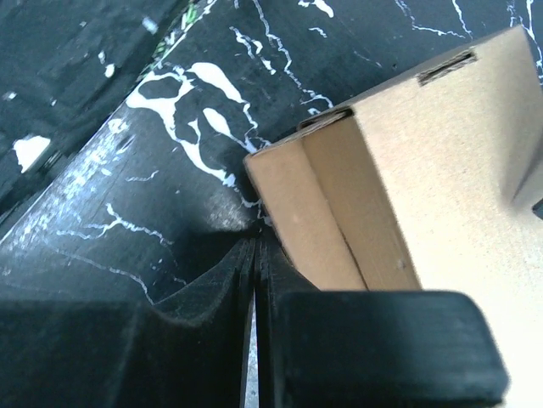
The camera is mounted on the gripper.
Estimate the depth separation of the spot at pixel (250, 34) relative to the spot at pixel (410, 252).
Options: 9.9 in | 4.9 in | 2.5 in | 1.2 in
1.2 in

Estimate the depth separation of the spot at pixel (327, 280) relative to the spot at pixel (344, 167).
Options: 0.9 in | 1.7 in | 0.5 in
0.9 in

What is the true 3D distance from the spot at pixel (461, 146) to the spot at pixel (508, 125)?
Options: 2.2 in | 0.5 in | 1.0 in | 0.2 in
1.0 in

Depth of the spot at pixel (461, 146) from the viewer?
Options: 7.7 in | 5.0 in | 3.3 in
5.0 in

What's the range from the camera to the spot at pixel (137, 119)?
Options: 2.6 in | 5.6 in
5.6 in

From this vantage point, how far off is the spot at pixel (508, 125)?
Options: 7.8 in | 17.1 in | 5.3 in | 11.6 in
5.3 in

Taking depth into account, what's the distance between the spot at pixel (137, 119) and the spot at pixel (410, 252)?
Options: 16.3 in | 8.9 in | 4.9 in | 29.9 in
4.9 in

